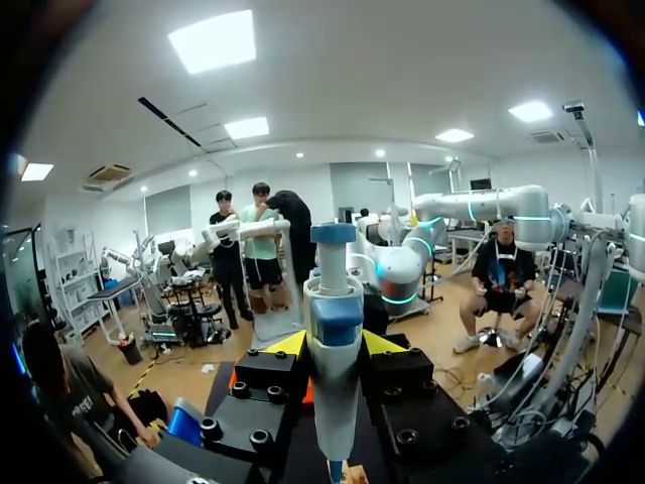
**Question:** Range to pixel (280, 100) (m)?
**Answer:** 1.963 meters

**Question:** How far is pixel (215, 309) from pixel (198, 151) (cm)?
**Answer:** 267.1 centimeters

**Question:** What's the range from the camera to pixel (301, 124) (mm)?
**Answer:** 2803 millimeters

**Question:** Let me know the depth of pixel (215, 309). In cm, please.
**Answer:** 212.1 centimeters

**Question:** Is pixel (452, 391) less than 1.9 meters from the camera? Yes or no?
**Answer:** yes

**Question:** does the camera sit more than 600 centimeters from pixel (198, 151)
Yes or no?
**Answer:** no

